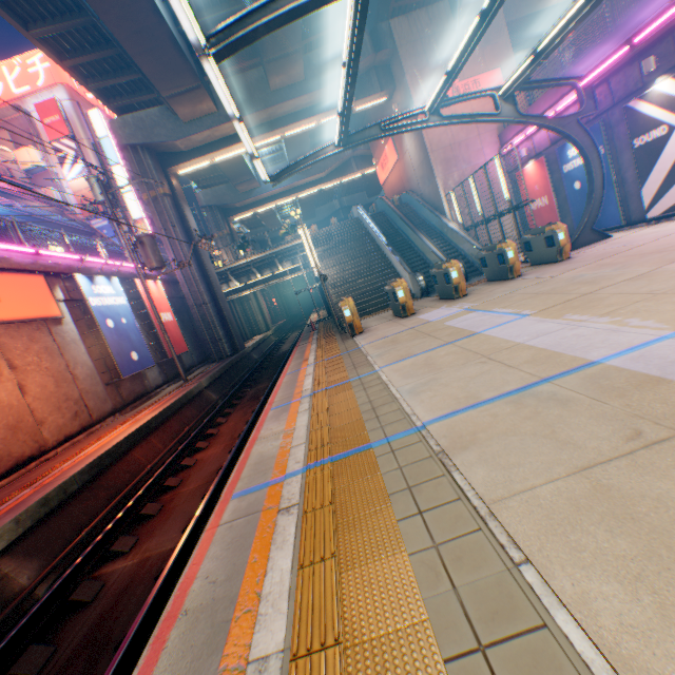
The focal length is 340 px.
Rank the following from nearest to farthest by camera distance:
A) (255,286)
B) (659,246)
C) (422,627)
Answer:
(422,627) → (659,246) → (255,286)

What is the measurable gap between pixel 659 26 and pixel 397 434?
14927 mm

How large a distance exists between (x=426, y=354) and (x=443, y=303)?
6.30 m

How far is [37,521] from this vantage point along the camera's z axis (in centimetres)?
630

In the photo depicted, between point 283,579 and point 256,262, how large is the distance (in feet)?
81.5

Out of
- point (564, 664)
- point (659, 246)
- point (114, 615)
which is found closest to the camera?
point (564, 664)

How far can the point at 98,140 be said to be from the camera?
42.4 m

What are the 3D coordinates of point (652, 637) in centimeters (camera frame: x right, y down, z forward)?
(132, 126, 142)

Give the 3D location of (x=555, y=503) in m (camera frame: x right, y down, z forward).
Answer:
(1.44, 1.10, 2.24)

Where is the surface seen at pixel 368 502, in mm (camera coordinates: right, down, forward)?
(272, 1441, 2947)

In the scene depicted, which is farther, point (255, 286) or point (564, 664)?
point (255, 286)

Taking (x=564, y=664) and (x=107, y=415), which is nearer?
(x=564, y=664)

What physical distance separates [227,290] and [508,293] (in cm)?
2246

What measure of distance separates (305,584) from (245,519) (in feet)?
4.20

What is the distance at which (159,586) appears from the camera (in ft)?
13.8

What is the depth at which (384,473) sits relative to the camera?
10.8 ft

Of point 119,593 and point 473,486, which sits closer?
point 473,486

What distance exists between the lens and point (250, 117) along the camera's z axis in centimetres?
2011

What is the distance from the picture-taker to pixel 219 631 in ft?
7.32

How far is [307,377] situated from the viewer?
336 inches

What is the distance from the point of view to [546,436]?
9.65 feet

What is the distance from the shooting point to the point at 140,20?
508 inches

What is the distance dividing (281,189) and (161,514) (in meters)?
33.0
